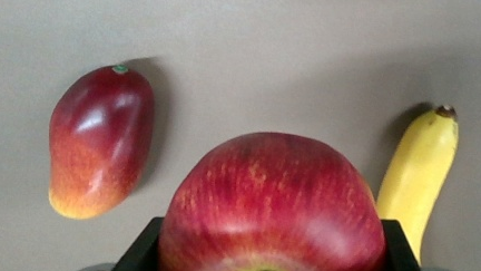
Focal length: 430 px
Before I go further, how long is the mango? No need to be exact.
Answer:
106 millimeters
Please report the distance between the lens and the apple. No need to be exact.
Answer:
113 millimeters
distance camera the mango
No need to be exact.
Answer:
280 millimeters
